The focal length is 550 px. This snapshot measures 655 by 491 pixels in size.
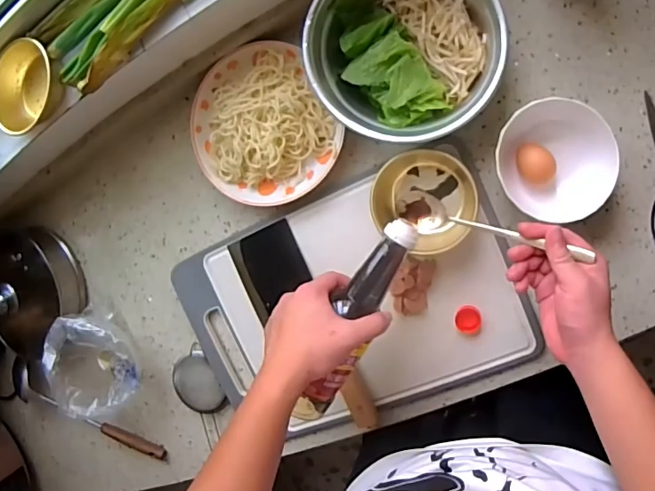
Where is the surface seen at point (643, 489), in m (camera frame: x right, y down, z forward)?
(0.270, 0.214, 0.387)

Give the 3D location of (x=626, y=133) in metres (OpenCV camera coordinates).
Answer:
(0.348, -0.135, 0.568)

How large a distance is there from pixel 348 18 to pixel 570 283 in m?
0.38

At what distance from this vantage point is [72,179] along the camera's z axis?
2.579 ft

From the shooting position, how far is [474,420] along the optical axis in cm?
64.3

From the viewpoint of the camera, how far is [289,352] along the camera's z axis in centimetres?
51.1

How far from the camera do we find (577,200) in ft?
1.82

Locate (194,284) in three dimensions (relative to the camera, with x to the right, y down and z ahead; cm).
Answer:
(-18.7, 5.4, 75.6)

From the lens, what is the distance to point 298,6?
61.0 centimetres

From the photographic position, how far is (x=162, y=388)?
32.06 inches

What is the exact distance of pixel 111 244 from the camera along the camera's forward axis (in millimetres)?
804

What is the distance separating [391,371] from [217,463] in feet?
0.99

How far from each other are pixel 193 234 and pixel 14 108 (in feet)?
1.03

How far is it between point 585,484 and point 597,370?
0.420 ft

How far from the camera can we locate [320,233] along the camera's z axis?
69.2 cm

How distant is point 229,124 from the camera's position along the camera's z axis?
65.4 centimetres
